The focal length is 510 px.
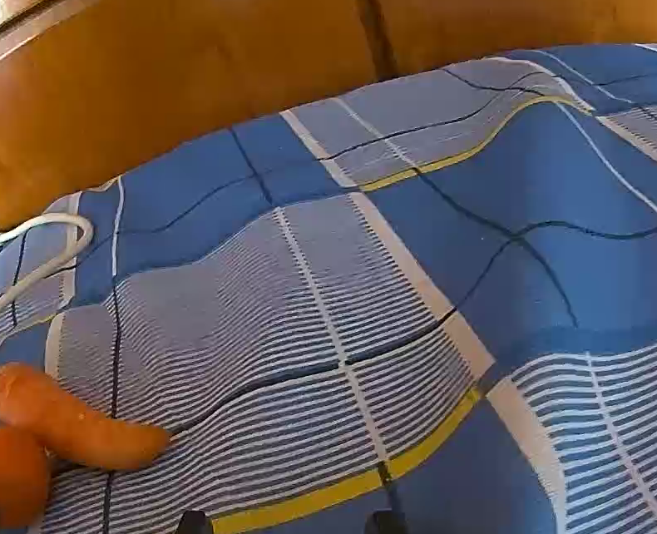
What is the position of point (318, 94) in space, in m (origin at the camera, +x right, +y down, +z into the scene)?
(-0.006, -0.145, 0.409)

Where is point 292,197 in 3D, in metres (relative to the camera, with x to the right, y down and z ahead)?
(-0.018, -0.037, 0.266)

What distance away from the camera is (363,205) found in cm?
24.8

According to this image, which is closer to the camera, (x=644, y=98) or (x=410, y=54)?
(x=644, y=98)

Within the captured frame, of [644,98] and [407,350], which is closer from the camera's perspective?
[407,350]

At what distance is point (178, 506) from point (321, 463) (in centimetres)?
4.8

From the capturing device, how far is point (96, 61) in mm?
343

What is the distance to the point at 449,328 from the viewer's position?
6.73 inches

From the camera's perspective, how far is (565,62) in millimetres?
347

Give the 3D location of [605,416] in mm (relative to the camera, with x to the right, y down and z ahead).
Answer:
(82, 39, 129)

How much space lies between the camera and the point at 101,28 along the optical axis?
33.2 centimetres

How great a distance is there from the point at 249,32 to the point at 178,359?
0.28 metres

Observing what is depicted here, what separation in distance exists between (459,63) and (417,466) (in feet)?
1.13

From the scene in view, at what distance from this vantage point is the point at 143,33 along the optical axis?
13.56 inches

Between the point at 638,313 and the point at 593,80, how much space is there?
0.791ft

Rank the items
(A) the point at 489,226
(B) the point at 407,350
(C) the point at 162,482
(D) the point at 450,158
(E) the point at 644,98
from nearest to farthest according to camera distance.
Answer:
(C) the point at 162,482
(B) the point at 407,350
(A) the point at 489,226
(D) the point at 450,158
(E) the point at 644,98

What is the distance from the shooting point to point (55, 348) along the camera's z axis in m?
0.23

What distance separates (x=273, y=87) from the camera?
396 millimetres

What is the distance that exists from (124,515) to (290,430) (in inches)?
2.48

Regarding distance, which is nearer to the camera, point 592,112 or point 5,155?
point 592,112

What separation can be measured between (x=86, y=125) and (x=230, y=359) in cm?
28.1

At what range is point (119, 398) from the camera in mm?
189

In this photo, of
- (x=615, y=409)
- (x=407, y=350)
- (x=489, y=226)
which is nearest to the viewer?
(x=615, y=409)
